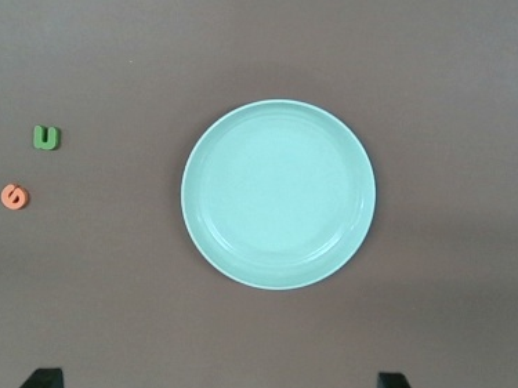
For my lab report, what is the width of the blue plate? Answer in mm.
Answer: 198
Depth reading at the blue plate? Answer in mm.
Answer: 565
